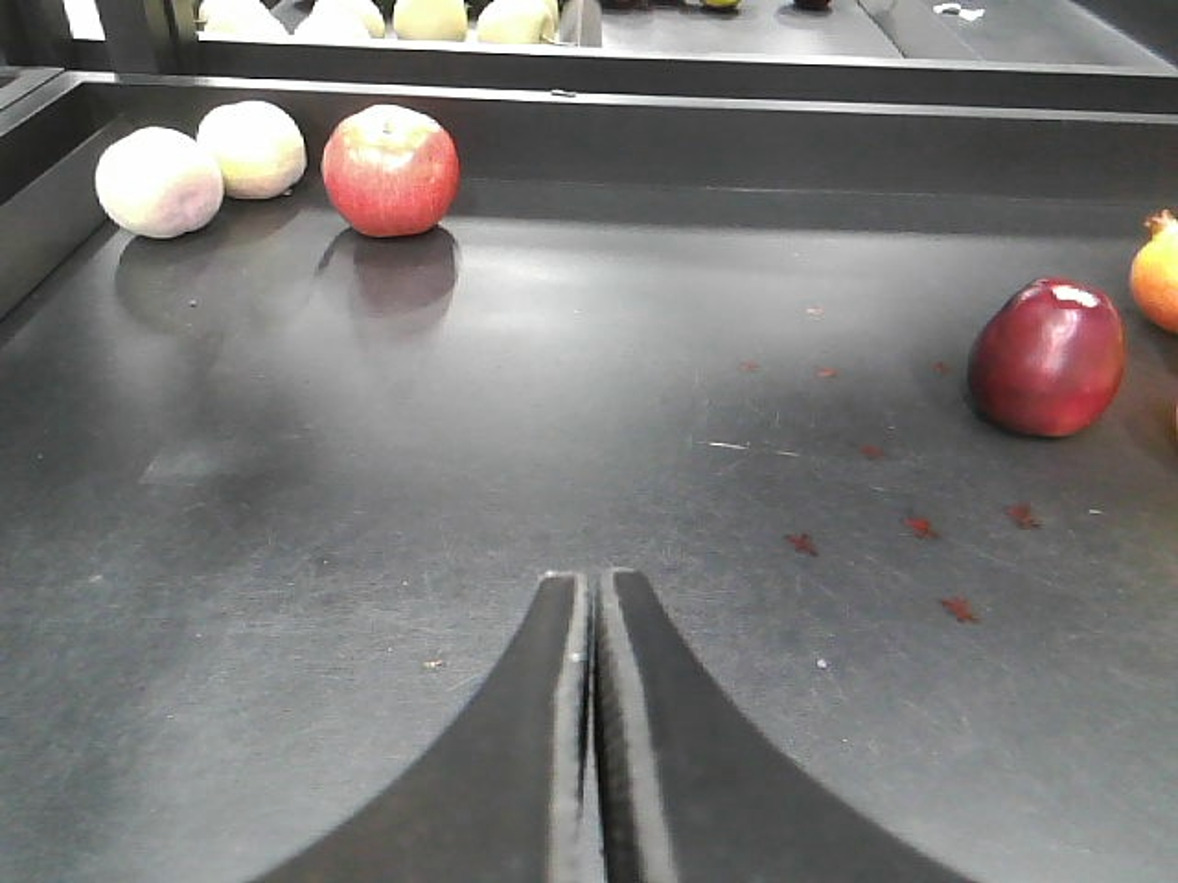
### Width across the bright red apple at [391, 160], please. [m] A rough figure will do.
0.10

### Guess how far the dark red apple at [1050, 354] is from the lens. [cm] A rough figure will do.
49

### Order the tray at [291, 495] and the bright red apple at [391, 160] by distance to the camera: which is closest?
tray

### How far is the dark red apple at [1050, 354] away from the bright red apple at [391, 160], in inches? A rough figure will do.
18

